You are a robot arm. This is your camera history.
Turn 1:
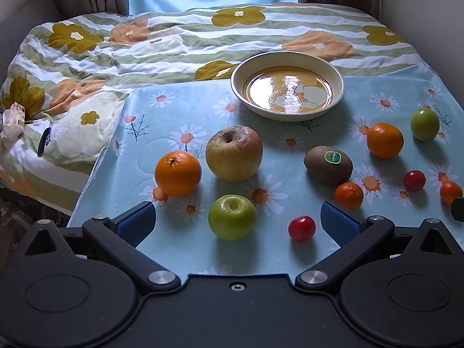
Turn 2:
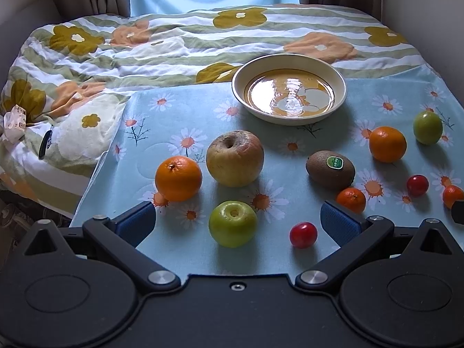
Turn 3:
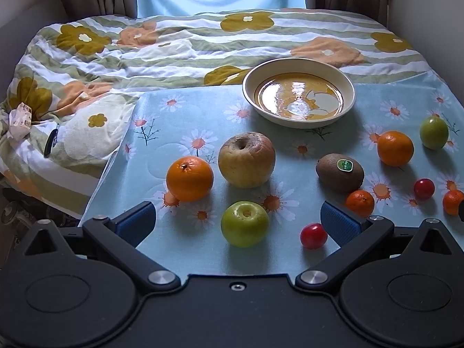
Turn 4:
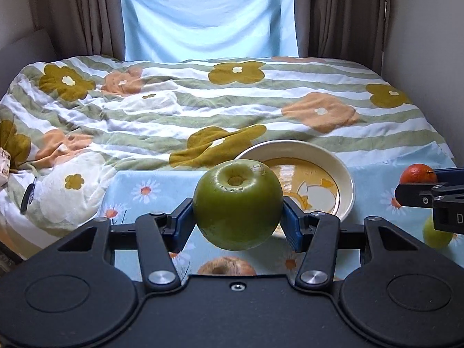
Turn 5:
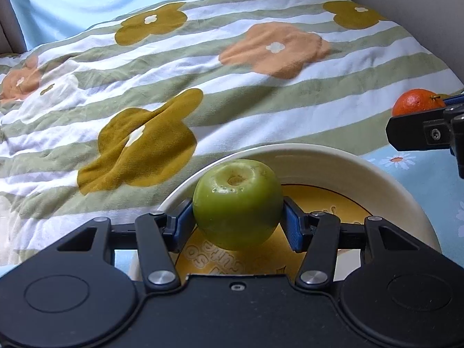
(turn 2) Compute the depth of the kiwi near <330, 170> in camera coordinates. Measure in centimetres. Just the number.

30.0

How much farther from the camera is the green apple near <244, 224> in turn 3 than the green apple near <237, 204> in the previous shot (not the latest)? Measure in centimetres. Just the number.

13.7

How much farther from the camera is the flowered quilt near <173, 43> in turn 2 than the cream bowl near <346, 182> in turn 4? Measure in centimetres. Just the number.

67.2

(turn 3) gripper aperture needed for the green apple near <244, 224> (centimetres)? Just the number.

5.1

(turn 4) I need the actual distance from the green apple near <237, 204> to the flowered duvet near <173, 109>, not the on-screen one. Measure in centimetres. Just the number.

92.1

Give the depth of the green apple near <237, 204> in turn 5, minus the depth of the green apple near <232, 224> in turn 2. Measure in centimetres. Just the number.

-13.5

